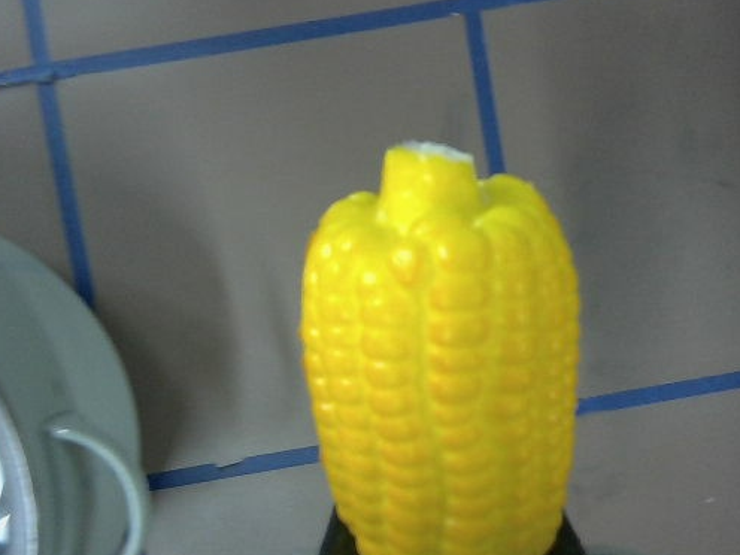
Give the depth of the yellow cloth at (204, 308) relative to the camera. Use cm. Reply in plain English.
I don't see any yellow cloth in this image.
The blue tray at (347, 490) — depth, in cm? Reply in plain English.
This image doesn't seem to have a blue tray in it.
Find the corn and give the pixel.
(440, 403)
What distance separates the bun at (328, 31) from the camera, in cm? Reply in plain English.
I'd need a view that shows the bun, and this one doesn't.
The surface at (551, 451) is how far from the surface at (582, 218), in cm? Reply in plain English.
It comes to 30 centimeters.
